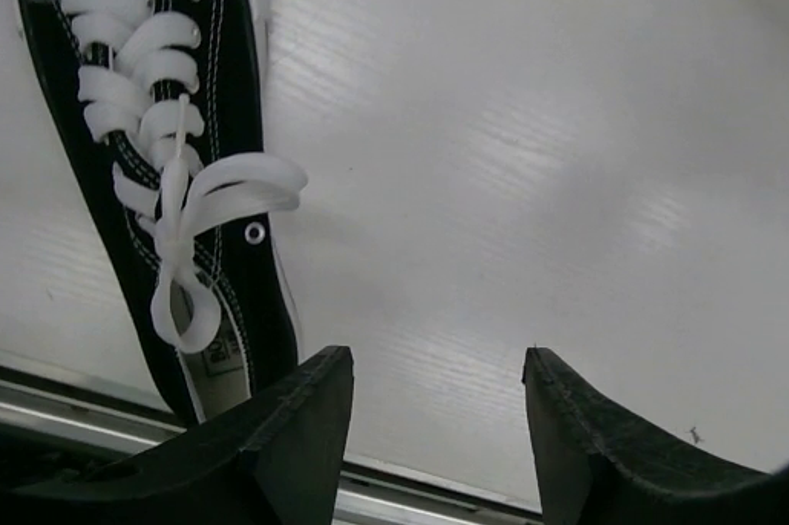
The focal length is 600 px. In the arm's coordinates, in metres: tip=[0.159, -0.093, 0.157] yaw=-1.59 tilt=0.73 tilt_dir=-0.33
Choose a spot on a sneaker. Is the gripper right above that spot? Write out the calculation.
Sneaker: pixel (141, 11)
Going straight down, the gripper lands at: (366, 267)
Offset right in the image ≈ -0.079 m
Offset up in the image ≈ 0.100 m
Image right, in the arm's axes = (cos(yaw), sin(yaw)) = (cos(-1.59), sin(-1.59)) = (-0.019, -1.000)
Image up, in the arm's axes = (-sin(yaw), cos(yaw)) = (1.000, -0.019)
Move = offset right × image right + offset up × image up = -0.079 × (-0.019, -1.000) + 0.100 × (1.000, -0.019) = (0.102, 0.077) m
Target = tip + move = (0.159, -0.093) + (0.102, 0.077) = (0.261, -0.016) m
Distance to move = √(0.102² + 0.077²) = 0.128 m
Lined up (within 0.02 m)? 0.128 ≥ 0.02, so no
